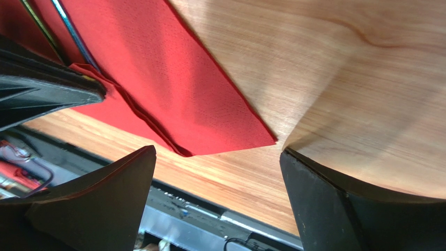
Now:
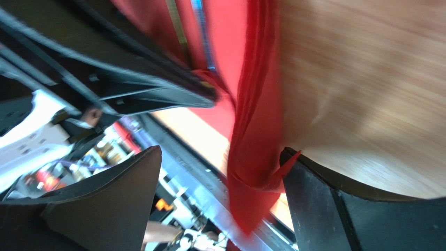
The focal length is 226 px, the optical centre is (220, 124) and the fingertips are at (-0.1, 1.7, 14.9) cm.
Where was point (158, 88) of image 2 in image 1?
[29, 90]
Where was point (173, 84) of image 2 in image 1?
[45, 82]
